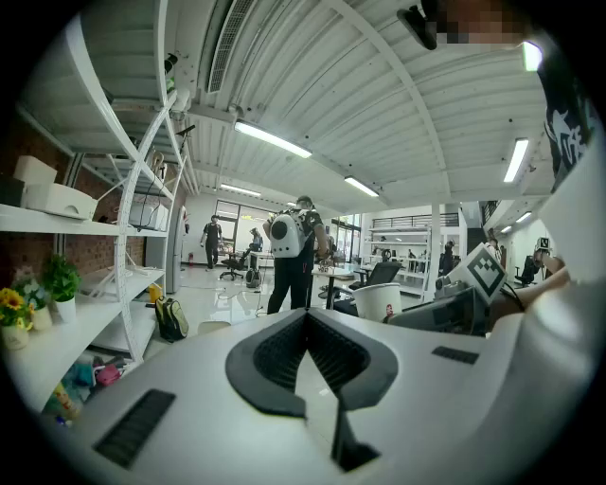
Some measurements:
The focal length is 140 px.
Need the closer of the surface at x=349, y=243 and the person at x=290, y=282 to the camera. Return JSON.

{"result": "person at x=290, y=282"}

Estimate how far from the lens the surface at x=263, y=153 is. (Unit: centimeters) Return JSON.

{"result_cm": 265.4}

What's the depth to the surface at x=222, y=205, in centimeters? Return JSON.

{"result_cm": 462.5}

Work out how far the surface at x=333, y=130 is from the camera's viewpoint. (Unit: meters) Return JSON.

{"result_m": 1.897}

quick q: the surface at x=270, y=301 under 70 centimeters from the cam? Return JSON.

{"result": false}

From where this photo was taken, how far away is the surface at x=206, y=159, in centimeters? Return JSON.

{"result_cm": 282.2}

